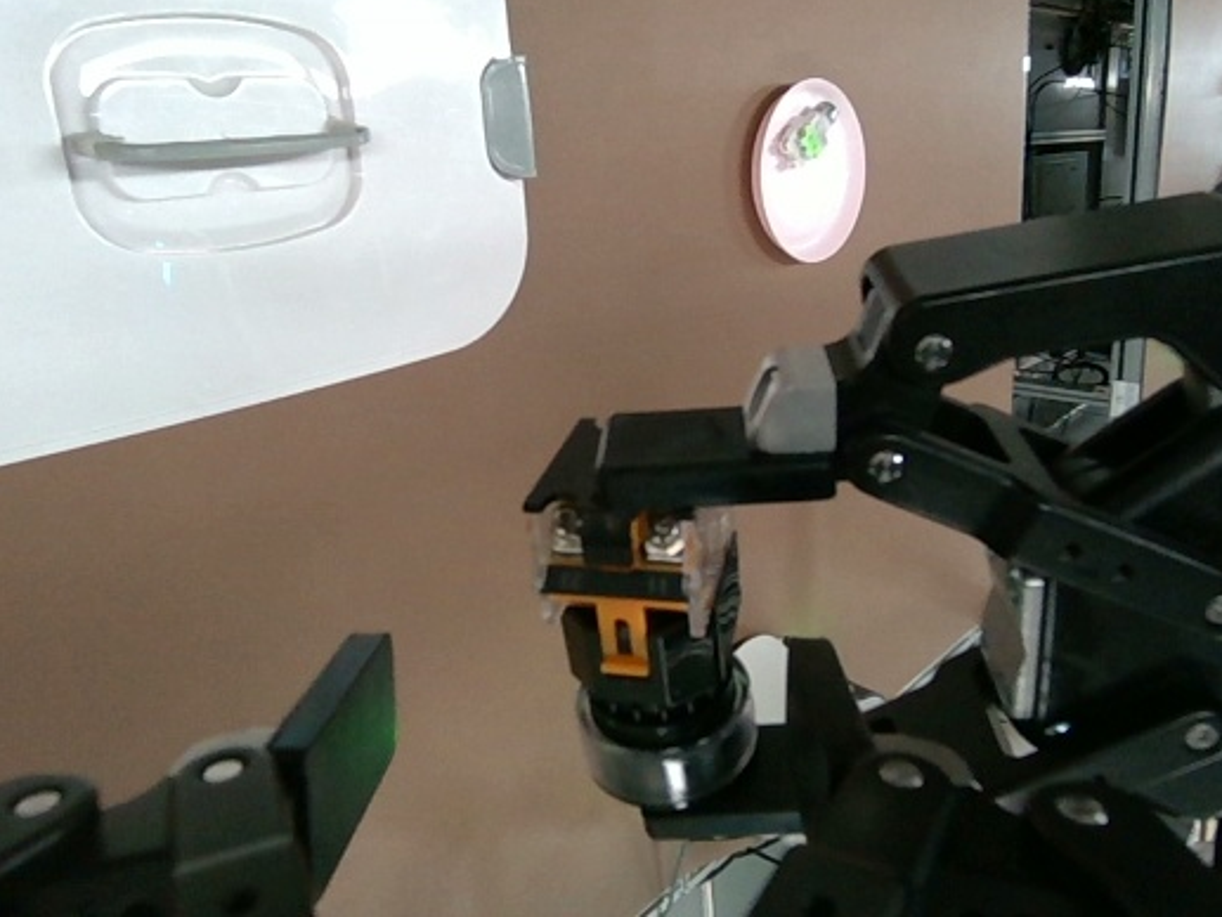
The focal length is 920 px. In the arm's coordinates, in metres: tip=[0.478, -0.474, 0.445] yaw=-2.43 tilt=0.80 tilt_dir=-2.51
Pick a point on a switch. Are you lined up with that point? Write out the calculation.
Switch: at (639, 596)
Spot straight below the gripper: (588, 706)
Offset right in the picture ≈ -0.005 m, ignoring height (the point only appears right of the landing spot because of the viewpoint)
Offset up in the picture ≈ 0.028 m
Picture right, in the arm's axes = (cos(yaw), sin(yaw)) = (cos(-2.43), sin(-2.43)) = (-0.757, -0.653)
Picture up, in the arm's axes = (-sin(yaw), cos(yaw)) = (0.653, -0.757)
Move = offset right × picture right + offset up × picture up = -0.005 × (-0.757, -0.653) + 0.028 × (0.653, -0.757) = (0.022, -0.018) m
Target = tip + move = (0.478, -0.474) + (0.022, -0.018) = (0.500, -0.492) m
Length of the move = √(0.022² + (-0.018)²) = 0.028 m
Lined up (within 0.02 m)? 0.028 ≥ 0.02, so no
